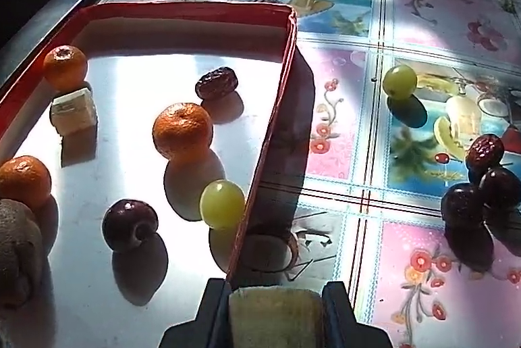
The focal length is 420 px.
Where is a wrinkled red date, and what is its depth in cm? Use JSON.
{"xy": [218, 82], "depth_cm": 26.9}
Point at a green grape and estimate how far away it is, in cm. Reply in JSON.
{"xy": [222, 198], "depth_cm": 20.9}
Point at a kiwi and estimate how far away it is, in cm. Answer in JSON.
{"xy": [5, 246], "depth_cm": 17.4}
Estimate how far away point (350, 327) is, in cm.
9.3
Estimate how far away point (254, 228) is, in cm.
22.3
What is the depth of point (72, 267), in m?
0.207
